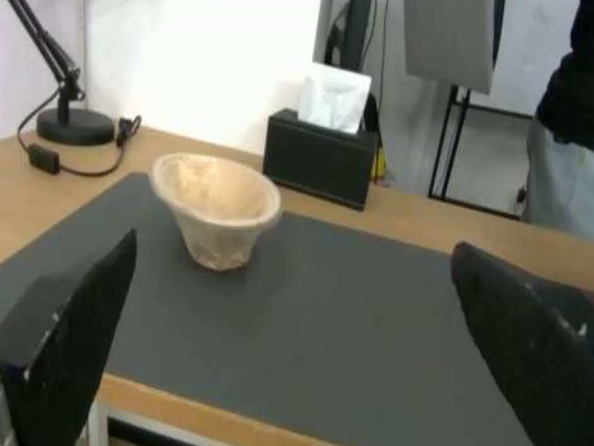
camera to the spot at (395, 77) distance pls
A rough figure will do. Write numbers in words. three thousand one hundred fifty-six millimetres
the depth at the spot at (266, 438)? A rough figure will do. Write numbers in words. three hundred eleven millimetres
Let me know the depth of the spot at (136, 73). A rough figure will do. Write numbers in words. nine hundred thirty-six millimetres
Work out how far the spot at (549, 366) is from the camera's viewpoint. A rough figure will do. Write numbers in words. ninety-three millimetres
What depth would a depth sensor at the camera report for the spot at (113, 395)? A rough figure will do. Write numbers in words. three hundred nineteen millimetres
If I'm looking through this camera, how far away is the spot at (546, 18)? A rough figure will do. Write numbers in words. two thousand five hundred thirty-seven millimetres
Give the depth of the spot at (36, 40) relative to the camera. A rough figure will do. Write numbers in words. seven hundred forty-two millimetres
